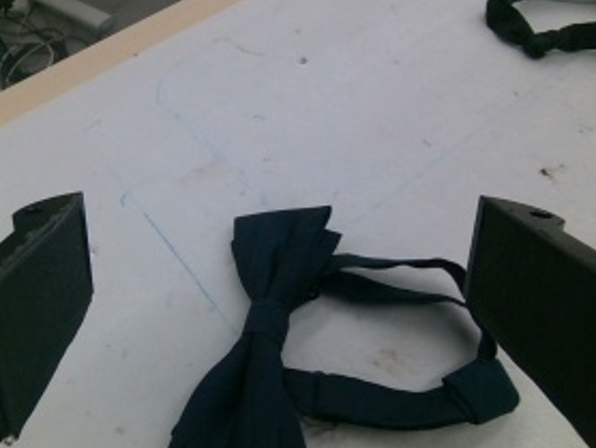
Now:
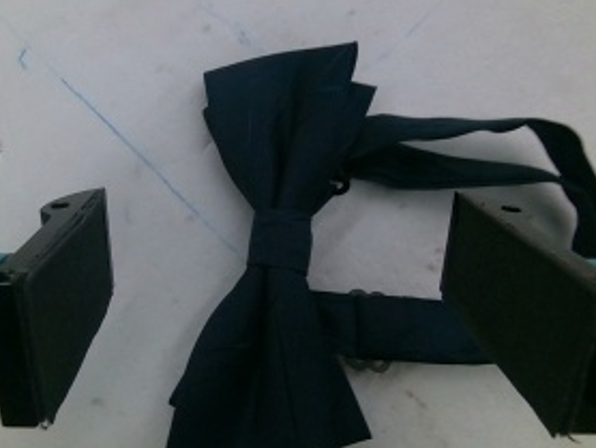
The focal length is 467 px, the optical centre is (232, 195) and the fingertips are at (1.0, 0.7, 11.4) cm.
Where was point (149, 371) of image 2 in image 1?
[161, 412]
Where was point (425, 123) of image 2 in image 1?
[372, 259]
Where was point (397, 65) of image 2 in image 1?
[364, 226]
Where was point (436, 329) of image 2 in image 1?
[372, 402]
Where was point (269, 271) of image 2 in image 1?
[255, 336]
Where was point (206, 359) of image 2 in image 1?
[201, 393]
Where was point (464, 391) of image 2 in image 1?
out of view
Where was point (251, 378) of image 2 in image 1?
[230, 412]
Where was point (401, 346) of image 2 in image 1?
[346, 411]
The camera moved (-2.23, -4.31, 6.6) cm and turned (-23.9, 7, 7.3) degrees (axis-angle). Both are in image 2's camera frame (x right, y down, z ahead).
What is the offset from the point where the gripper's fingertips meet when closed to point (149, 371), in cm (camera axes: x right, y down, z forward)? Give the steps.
Match in image 1: (161, 412)
Lens distortion: small
Corrected for the turn = (161, 412) rotated by (23.9, -7, -7.3) degrees = (125, 216)
Disparity in y = 216 - 371 = -155 px
Pixels from centre = 216 - 195 = 21 px
Depth = (focal length * move down - pixels from centre * move ahead) / disparity = (467 * (-4.31) - 21 * 6.6) / (-155) = (-2012.77 - 138.6) / (-155) = -2151.37 / (-155) = 13.9 cm
Right of the camera = (x - centre x) * depth / focal length = (149 - 232) * 13.9 / 467 = -2.5 cm
Down from the camera = (y - centre y) * depth / focal length = (371 - 195) * 13.9 / 467 = 5.2 cm
Offset = (right, down, depth) - fingertips = (-2.5, 5.2, 13.9) - (1.0, 0.7, 11.4) = (-3.5, 4.5, 2.5) cm
Between the fingers? no
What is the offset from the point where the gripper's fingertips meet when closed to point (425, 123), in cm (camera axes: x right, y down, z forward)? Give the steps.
Match in image 1: (372, 259)
Lens distortion: small
Corrected for the turn = (372, 259) rotated by (23.9, -7, -7.3) degrees = (310, 46)
Disparity in x = 310 - 425 = -115 px
Pixels from centre = 310 - 232 = 78 px
Depth = (focal length * move right - pixels from centre * move ahead) / disparity = (467 * (-2.23) - 78 * 6.6) / (-115) = (-1041.41 - 514.8) / (-115) = -1556.21 / (-115) = 13.5 cm
Right of the camera = (x - centre x) * depth / focal length = (425 - 232) * 13.5 / 467 = 5.6 cm
Down from the camera = (y - centre y) * depth / focal length = (123 - 195) * 13.5 / 467 = -2.1 cm
Offset = (right, down, depth) - fingertips = (5.6, -2.1, 13.5) - (1.0, 0.7, 11.4) = (4.6, -2.8, 2.1) cm
Between the fingers? no
